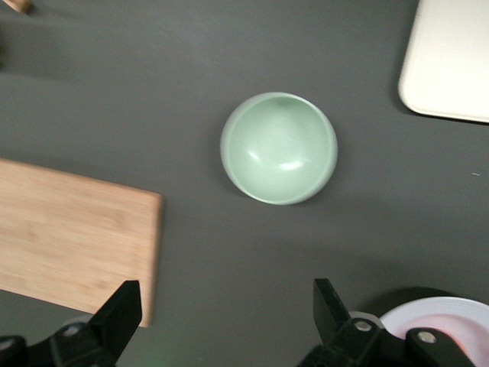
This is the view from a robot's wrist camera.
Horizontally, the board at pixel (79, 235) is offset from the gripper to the left.
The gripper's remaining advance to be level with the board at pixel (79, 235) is 31.0 cm.
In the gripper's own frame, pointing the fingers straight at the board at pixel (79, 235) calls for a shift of 26.3 cm to the left and 4.4 cm down.
